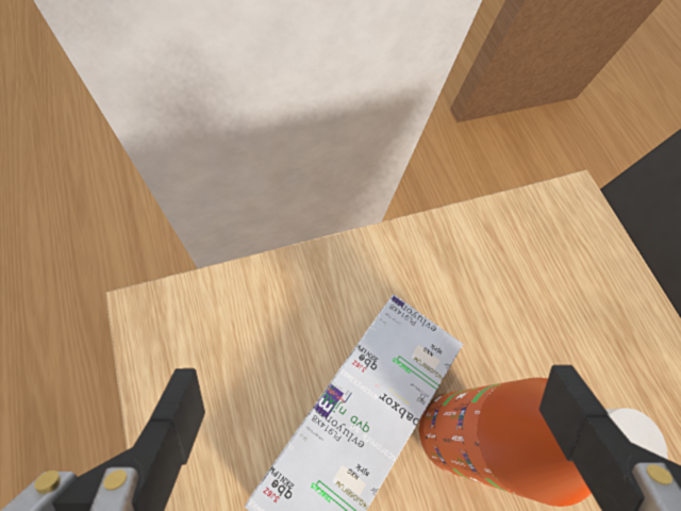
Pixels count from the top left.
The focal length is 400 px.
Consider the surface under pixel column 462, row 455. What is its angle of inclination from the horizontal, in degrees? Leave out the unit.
90
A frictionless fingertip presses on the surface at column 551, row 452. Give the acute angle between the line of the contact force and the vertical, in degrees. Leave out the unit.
63
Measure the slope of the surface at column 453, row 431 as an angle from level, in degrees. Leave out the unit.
90
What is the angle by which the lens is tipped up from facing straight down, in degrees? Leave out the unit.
23
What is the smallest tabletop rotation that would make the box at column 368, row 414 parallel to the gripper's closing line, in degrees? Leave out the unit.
54
